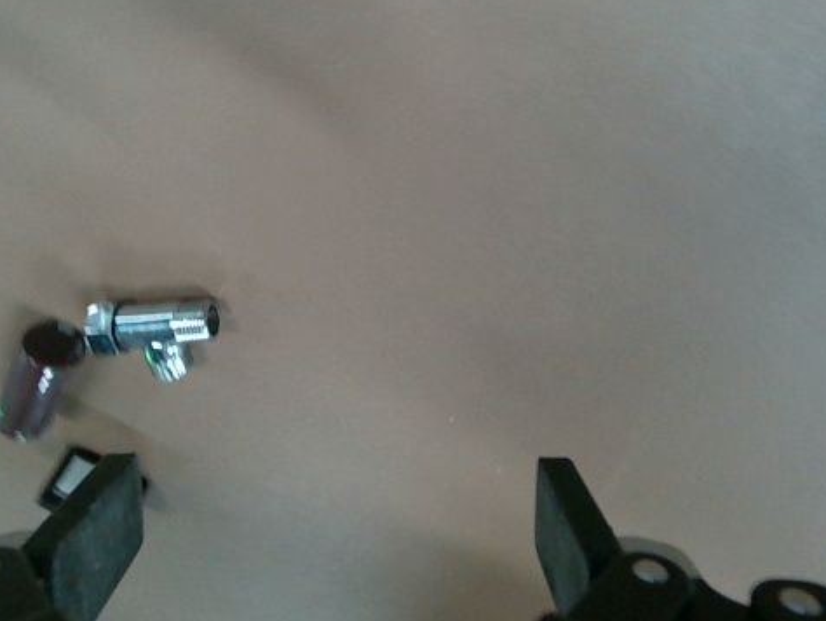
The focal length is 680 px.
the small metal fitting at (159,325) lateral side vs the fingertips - Left
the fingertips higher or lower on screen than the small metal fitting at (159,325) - Lower
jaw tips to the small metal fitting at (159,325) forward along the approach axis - 14 cm
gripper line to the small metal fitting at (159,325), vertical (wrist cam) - 1 cm up
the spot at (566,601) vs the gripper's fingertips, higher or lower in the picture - Lower
